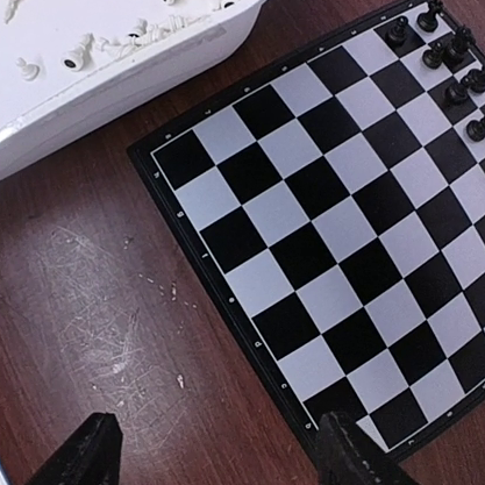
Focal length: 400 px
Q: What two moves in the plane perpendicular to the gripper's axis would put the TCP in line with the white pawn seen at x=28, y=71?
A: Jog 16.4cm to the left and 9.0cm up.
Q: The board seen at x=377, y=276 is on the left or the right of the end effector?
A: Right.
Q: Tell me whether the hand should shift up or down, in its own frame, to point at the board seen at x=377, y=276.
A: Move down.
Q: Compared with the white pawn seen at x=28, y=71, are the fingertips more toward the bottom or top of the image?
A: The fingertips are closer to the bottom edge than the white pawn seen at x=28, y=71.
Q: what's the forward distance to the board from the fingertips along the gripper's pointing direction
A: Approximately 13.6cm.
